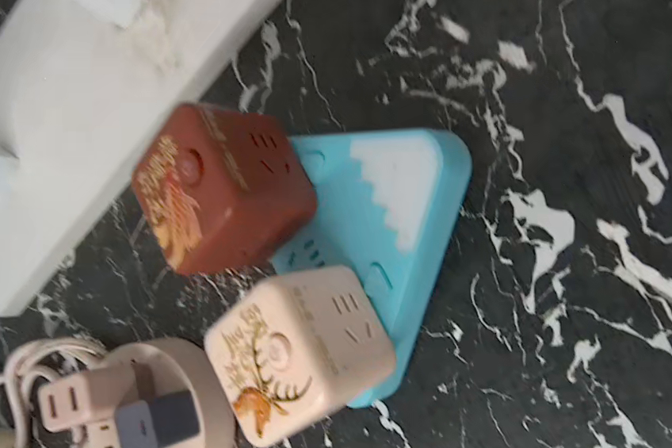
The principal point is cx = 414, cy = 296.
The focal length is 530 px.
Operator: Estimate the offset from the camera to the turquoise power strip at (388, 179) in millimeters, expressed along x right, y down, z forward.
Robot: -6, -54, 250
